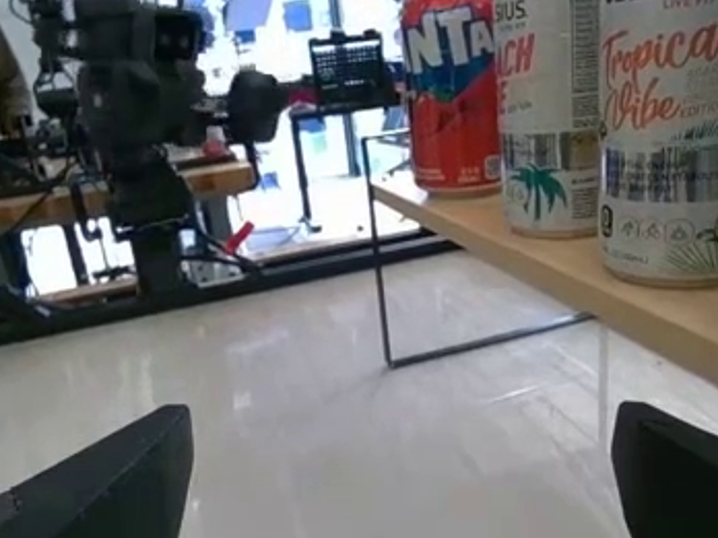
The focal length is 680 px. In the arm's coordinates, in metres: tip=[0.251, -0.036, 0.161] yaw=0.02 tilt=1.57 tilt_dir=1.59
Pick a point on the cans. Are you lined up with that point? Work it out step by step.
Cans: at (665, 104)
Going straight down, the gripper lands: below the image
Offset right in the image: about 0.098 m
Offset up in the image: about 0.137 m
Image right, in the arm's axes = (cos(yaw), sin(yaw)) = (cos(0.02), sin(0.02)) = (1.000, 0.020)
Image up, in the arm's axes = (-sin(yaw), cos(yaw)) = (-0.020, 1.000)
Move = offset right * image right + offset up * image up = 0.098 * (1.000, 0.020) + 0.137 * (-0.020, 1.000) = (0.095, 0.139) m
New position = tip + move = (0.251, -0.036) + (0.095, 0.139) = (0.346, 0.103) m
Length of the move = sqrt(0.095^2 + 0.139^2) = 0.168 m
Lined up (within 0.02 m)? 0.168 >= 0.02, so no
